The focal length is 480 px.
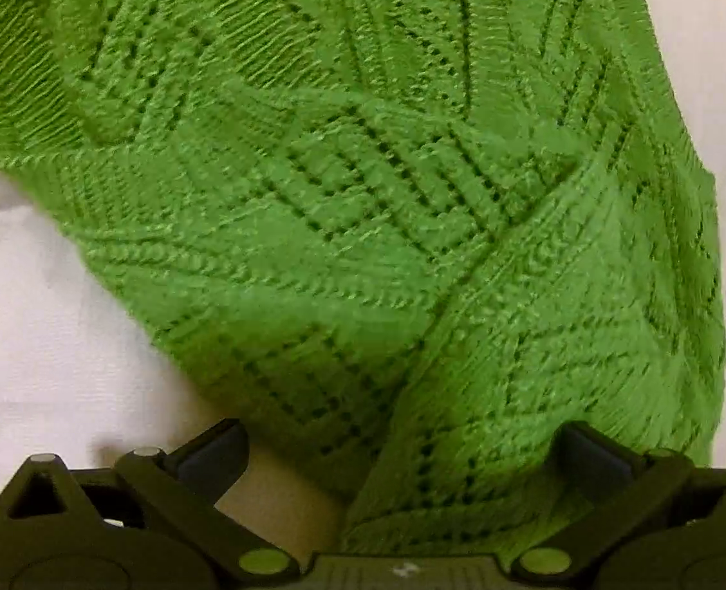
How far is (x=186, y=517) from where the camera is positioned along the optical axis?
7.2 centimetres

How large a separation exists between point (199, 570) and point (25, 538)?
0.104ft

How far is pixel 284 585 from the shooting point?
2.24 inches

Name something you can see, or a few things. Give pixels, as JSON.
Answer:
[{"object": "white duvet", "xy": [16, 336]}, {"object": "green sweater", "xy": [363, 207]}]

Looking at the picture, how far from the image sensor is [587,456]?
0.348 ft

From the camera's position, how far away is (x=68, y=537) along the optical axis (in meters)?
0.058

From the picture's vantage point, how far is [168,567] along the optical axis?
0.184 ft

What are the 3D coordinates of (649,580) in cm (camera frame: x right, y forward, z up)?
(3.7, 4.7, -3.8)

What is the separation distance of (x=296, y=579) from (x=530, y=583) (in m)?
0.033

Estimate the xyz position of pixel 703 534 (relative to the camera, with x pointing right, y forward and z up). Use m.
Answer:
(0.051, 0.052, -0.037)

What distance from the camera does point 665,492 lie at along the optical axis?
70mm

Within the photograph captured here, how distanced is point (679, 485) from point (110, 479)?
113 millimetres

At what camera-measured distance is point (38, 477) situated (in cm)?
7.5

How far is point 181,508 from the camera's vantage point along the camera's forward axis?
2.94 inches
